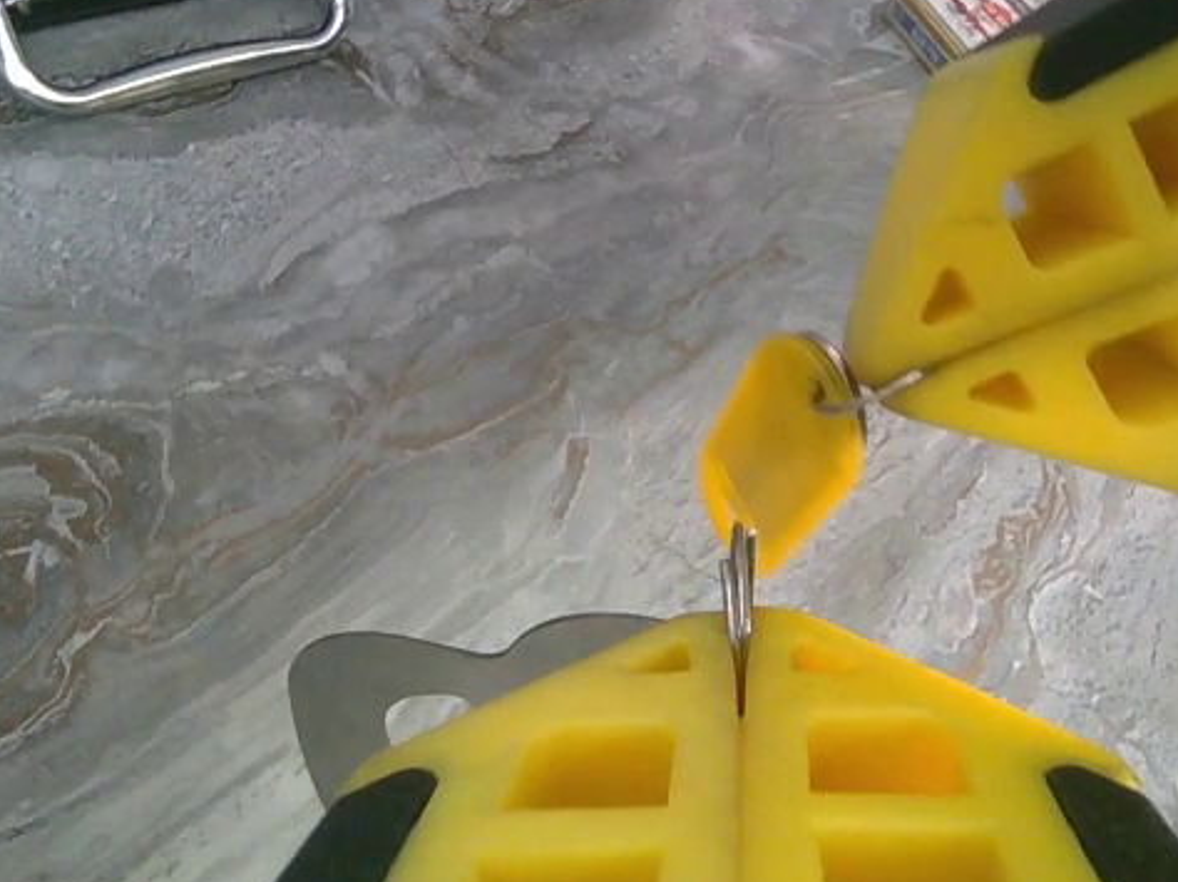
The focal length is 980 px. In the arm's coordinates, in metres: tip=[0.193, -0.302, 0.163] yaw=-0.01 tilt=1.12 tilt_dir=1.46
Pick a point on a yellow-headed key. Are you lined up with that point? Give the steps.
Yellow-headed key: pixel (784, 453)
Spot straight below the gripper: (588, 879)
Gap right in the image ~ 0.008 m
Gap up in the image ~ 0.028 m
Image right, in the arm's axes = (cos(yaw), sin(yaw)) = (cos(-0.01), sin(-0.01)) = (1.000, -0.010)
Image up, in the arm's axes = (-sin(yaw), cos(yaw)) = (0.010, 1.000)
Move = gap right * image right + gap up * image up = 0.008 * (1.000, -0.010) + 0.028 * (0.010, 1.000) = (0.008, 0.028) m
New position = tip + move = (0.193, -0.302) + (0.008, 0.028) = (0.201, -0.274) m
Distance to move = sqrt(0.008**2 + 0.028**2) = 0.029 m
Lined up (within 0.02 m)? 0.029 >= 0.02, so no
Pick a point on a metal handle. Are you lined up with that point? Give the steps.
Metal handle: pixel (150, 31)
Spot straight below the gripper: (588, 879)
Gap right in the image ~ -0.165 m
Gap up in the image ~ 0.232 m
Image right, in the arm's axes = (cos(yaw), sin(yaw)) = (cos(-0.01), sin(-0.01)) = (1.000, -0.010)
Image up, in the arm's axes = (-sin(yaw), cos(yaw)) = (0.010, 1.000)
Move = gap right * image right + gap up * image up = -0.165 * (1.000, -0.010) + 0.232 * (0.010, 1.000) = (-0.163, 0.234) m
New position = tip + move = (0.193, -0.302) + (-0.163, 0.234) = (0.030, -0.068) m
Distance to move = sqrt((-0.163)**2 + 0.234**2) = 0.285 m
Lined up (within 0.02 m)? 0.285 >= 0.02, so no
